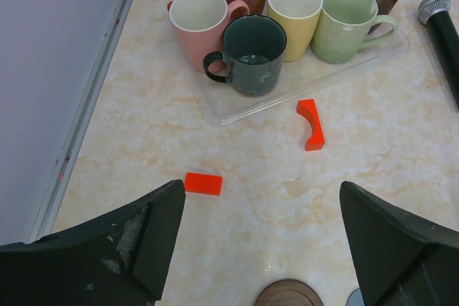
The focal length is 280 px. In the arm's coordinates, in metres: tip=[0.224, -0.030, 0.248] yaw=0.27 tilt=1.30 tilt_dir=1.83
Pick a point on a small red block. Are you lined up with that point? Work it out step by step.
Small red block: at (204, 184)
Spot straight below the gripper: (256, 241)
Error right in the picture ≈ -0.073 m
Error up in the picture ≈ 0.074 m
Picture right, in the arm's axes = (cos(yaw), sin(yaw)) = (cos(0.27), sin(0.27)) = (0.964, 0.267)
Picture up, in the arm's axes = (-sin(yaw), cos(yaw)) = (-0.267, 0.964)
Move = error right · picture right + error up · picture up = -0.073 · (0.964, 0.267) + 0.074 · (-0.267, 0.964) = (-0.090, 0.052) m
Goal = tip + move = (0.224, -0.030) + (-0.090, 0.052) = (0.134, 0.022) m
Length of the move = √((-0.090)² + 0.052²) = 0.104 m
Lined up (within 0.02 m)? 0.104 ≥ 0.02, so no
